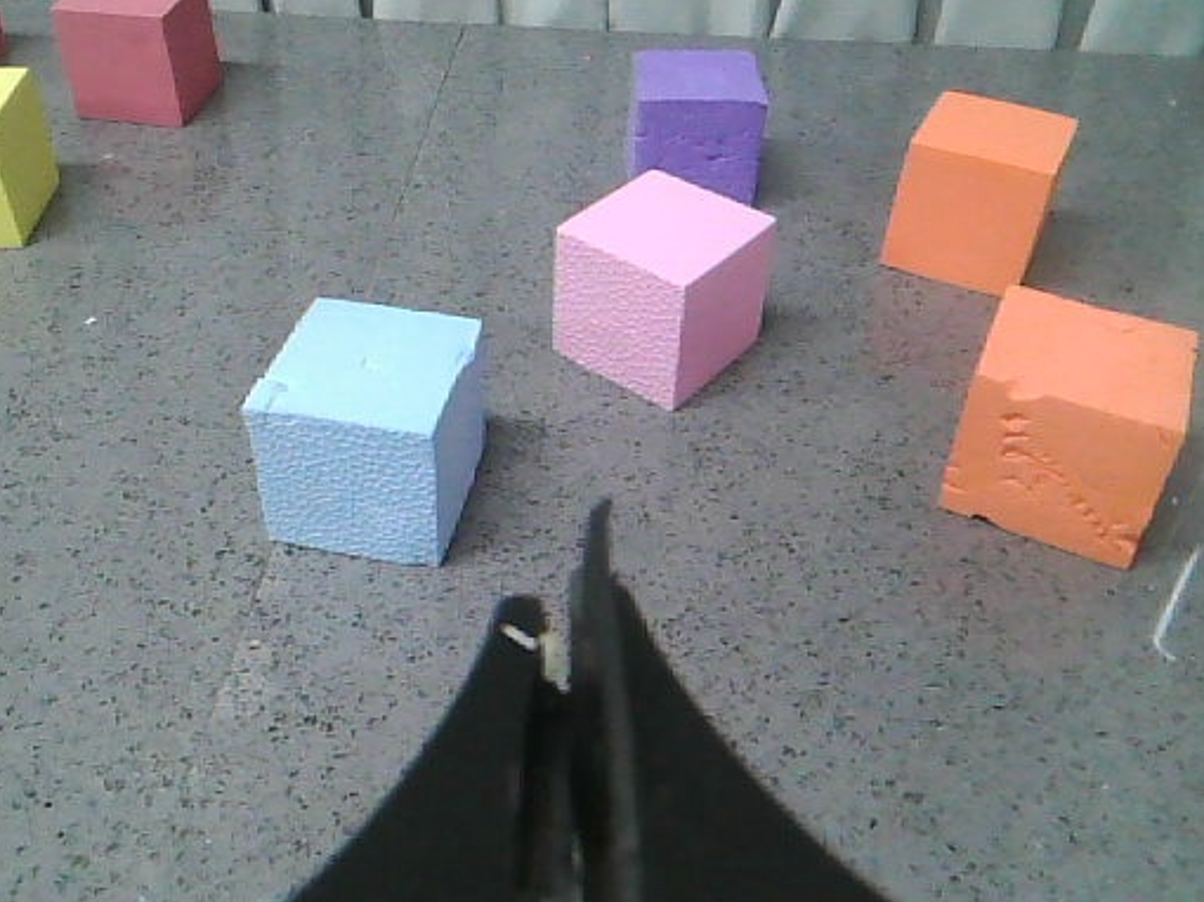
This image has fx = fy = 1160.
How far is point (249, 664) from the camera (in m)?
0.35
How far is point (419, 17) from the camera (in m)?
0.74
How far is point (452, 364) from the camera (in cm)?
37.2
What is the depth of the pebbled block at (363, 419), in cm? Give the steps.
Physical size ≈ 8.3 cm
Edges: (344, 552), (380, 304)
Apparent size = √((380 − 344)² + (552 − 304)²) = 251 px
Depth = focal length × physical size / apparent size = 1160 × 8.3 / 251 = 38.4 cm
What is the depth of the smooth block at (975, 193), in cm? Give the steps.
Physical size ≈ 8.1 cm
Edges: (949, 281), (1003, 103)
Apparent size = √((1003 − 949)² + (281 − 103)²) = 186 px
Depth = focal length × physical size / apparent size = 1160 × 8.1 / 186 = 50.5 cm
